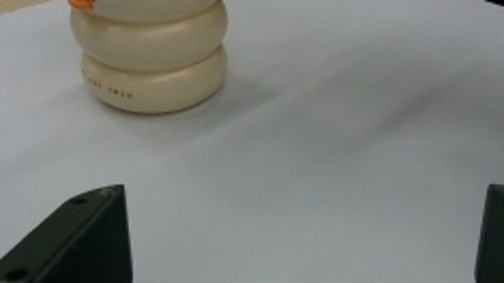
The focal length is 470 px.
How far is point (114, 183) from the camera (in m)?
0.267
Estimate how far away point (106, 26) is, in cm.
27.4
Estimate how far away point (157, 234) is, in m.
0.239
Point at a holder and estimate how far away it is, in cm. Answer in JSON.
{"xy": [144, 18], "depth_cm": 26.4}
